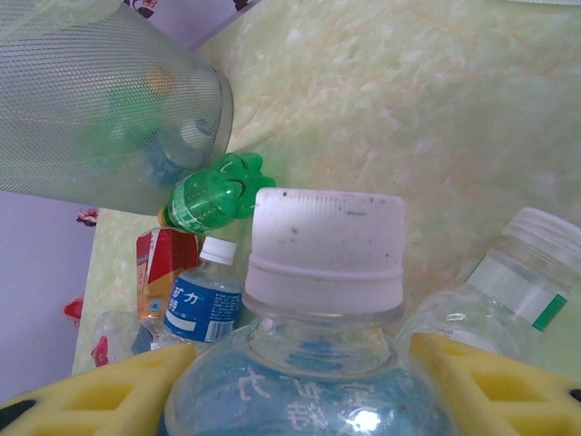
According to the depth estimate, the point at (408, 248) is 24.8 cm from the camera.
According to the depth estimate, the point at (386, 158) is 27.4 cm from the camera.
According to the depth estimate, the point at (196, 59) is 41.2 cm from the camera.
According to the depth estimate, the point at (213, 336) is 30.2 cm from the camera.
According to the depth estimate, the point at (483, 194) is 22.3 cm from the camera.
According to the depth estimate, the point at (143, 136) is 34.5 cm from the camera.
